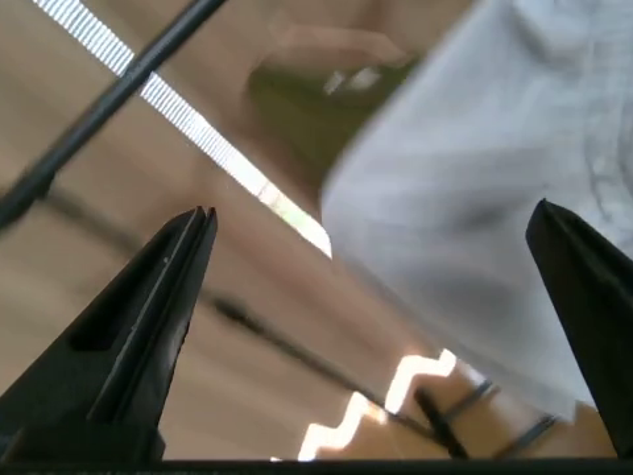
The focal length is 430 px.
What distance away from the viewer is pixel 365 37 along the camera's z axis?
2.318 feet

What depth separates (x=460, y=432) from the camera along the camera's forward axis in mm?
1130

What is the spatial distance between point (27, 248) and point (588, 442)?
3.988ft

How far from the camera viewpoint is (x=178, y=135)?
0.699m

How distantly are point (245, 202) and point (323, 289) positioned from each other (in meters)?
0.294

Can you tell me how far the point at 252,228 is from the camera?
33.06 inches

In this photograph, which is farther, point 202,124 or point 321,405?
point 321,405

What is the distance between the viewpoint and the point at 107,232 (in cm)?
76.5

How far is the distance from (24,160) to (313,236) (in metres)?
0.500

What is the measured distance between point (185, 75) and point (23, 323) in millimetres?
563

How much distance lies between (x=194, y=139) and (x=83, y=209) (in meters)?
0.221

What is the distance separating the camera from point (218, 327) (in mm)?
956

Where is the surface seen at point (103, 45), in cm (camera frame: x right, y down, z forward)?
(-29.0, -26.3, 60.1)

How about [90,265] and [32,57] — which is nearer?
[32,57]

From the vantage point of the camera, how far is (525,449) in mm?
1015

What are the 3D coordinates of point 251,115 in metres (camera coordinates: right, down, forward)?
(-0.108, -0.206, 0.731)

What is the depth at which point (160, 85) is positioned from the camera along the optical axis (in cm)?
65.5

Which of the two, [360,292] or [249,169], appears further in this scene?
[360,292]

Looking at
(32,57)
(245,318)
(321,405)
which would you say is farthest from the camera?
(321,405)

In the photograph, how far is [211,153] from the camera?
73.4cm

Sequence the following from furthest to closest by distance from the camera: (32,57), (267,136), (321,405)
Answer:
(321,405) > (267,136) > (32,57)

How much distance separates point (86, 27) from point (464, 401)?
117.7cm

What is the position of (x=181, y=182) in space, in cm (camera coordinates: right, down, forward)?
(-23.0, -9.4, 75.1)
